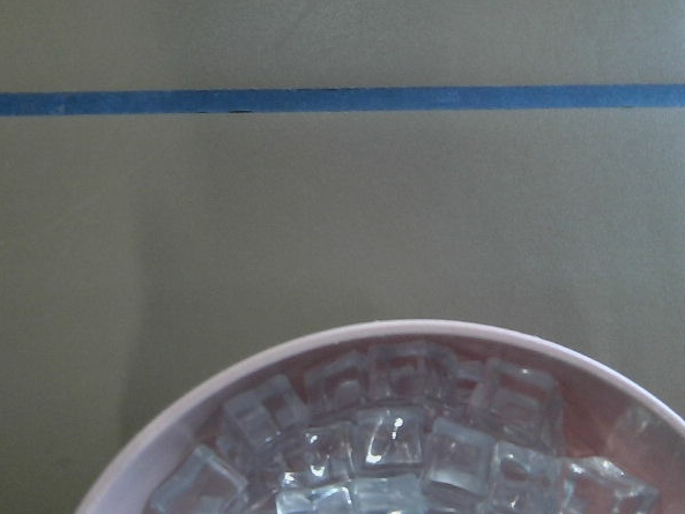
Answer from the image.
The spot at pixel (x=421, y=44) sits 234 millimeters from the camera.
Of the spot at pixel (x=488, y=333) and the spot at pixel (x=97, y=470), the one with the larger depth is the spot at pixel (x=97, y=470).
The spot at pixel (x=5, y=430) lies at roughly 230 millimeters from the camera.
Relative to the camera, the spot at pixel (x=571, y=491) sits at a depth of 177 millimeters.
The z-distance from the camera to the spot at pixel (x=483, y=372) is 183 millimeters.
